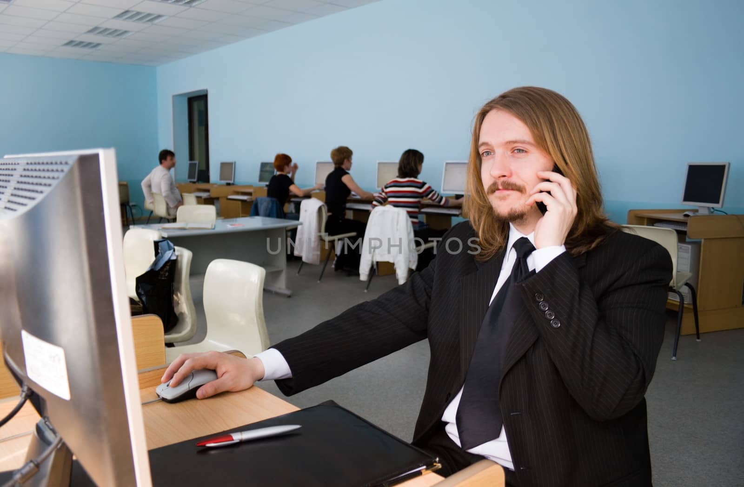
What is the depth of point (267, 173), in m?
8.062
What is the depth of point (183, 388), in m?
1.021
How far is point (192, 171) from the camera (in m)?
9.703
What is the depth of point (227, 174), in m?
8.875
